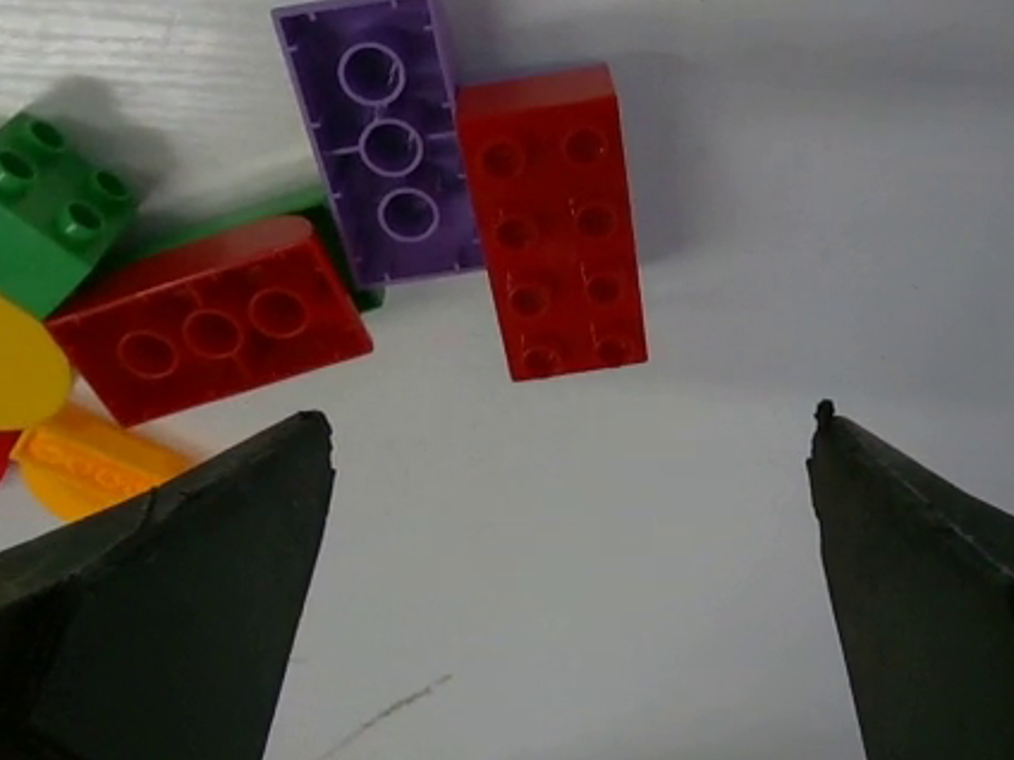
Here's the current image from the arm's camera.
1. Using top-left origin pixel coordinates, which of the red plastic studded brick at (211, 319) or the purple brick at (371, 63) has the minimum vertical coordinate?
the purple brick
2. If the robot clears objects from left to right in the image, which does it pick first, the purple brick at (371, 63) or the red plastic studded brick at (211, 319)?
the red plastic studded brick
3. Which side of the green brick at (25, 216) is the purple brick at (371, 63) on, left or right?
right
